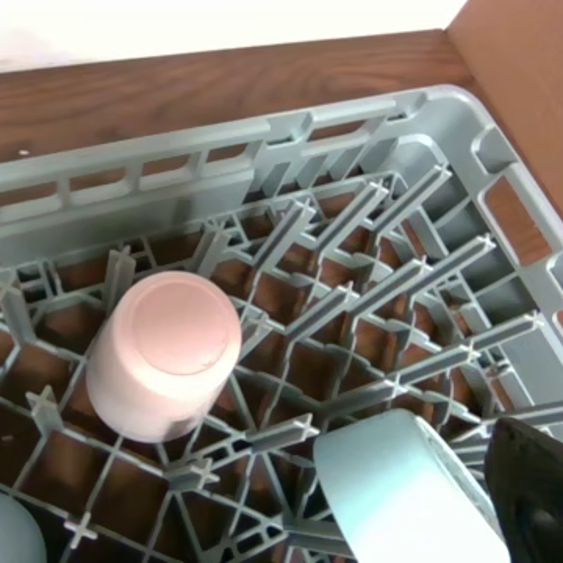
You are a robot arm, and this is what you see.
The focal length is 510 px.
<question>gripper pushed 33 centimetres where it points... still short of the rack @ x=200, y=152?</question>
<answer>No.</answer>
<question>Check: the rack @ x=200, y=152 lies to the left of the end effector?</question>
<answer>Yes.</answer>
